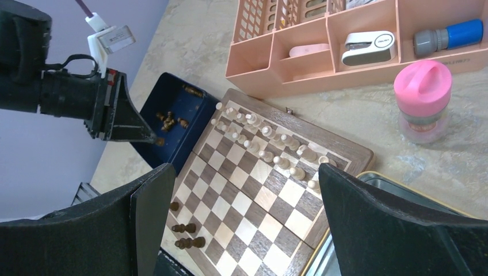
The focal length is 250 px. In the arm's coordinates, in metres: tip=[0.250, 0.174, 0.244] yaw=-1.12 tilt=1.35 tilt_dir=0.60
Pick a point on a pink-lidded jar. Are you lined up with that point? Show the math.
Pink-lidded jar: at (422, 84)
Going straight down, the gripper lands at: (343, 208)
Error right in the image ≈ 0.105 m
Error up in the image ≈ 0.077 m
Image right, in the arm's axes = (cos(yaw), sin(yaw)) = (cos(-1.12), sin(-1.12)) = (0.436, -0.900)
Image up, in the arm's axes = (-sin(yaw), cos(yaw)) = (0.900, 0.436)
Move = error right × image right + error up × image up = 0.105 × (0.436, -0.900) + 0.077 × (0.900, 0.436) = (0.115, -0.061) m
Target = tip + move = (0.250, 0.174) + (0.115, -0.061) = (0.365, 0.113) m
Length of the move = √(0.115² + (-0.061)²) = 0.130 m
Lined up (within 0.02 m)? 0.130 ≥ 0.02, so no
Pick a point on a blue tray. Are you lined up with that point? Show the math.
Blue tray: at (173, 155)
Going straight down, the gripper lands at: (343, 208)
Error right in the image ≈ -0.283 m
Error up in the image ≈ 0.117 m
Image right, in the arm's axes = (cos(yaw), sin(yaw)) = (cos(-1.12), sin(-1.12)) = (0.436, -0.900)
Image up, in the arm's axes = (-sin(yaw), cos(yaw)) = (0.900, 0.436)
Move = error right × image right + error up × image up = -0.283 × (0.436, -0.900) + 0.117 × (0.900, 0.436) = (-0.018, 0.306) m
Target = tip + move = (0.250, 0.174) + (-0.018, 0.306) = (0.232, 0.480) m
Length of the move = √((-0.018)² + 0.306²) = 0.307 m
Lined up (within 0.02 m)? 0.307 ≥ 0.02, so no
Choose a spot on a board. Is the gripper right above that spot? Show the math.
Board: at (255, 211)
Going straight down, the gripper lands at: (343, 208)
Error right in the image ≈ -0.126 m
Error up in the image ≈ 0.006 m
Image right, in the arm's axes = (cos(yaw), sin(yaw)) = (cos(-1.12), sin(-1.12)) = (0.436, -0.900)
Image up, in the arm's axes = (-sin(yaw), cos(yaw)) = (0.900, 0.436)
Move = error right × image right + error up × image up = -0.126 × (0.436, -0.900) + 0.006 × (0.900, 0.436) = (-0.050, 0.116) m
Target = tip + move = (0.250, 0.174) + (-0.050, 0.116) = (0.200, 0.290) m
Length of the move = √((-0.050)² + 0.116²) = 0.126 m
Lined up (within 0.02 m)? 0.126 ≥ 0.02, so no
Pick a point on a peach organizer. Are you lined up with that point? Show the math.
Peach organizer: at (278, 24)
Going straight down, the gripper lands at: (343, 208)
Error right in the image ≈ -0.041 m
Error up in the image ≈ 0.281 m
Image right, in the arm's axes = (cos(yaw), sin(yaw)) = (cos(-1.12), sin(-1.12)) = (0.436, -0.900)
Image up, in the arm's axes = (-sin(yaw), cos(yaw)) = (0.900, 0.436)
Move = error right × image right + error up × image up = -0.041 × (0.436, -0.900) + 0.281 × (0.900, 0.436) = (0.235, 0.159) m
Target = tip + move = (0.250, 0.174) + (0.235, 0.159) = (0.485, 0.333) m
Length of the move = √(0.235² + 0.159²) = 0.284 m
Lined up (within 0.02 m)? 0.284 ≥ 0.02, so no
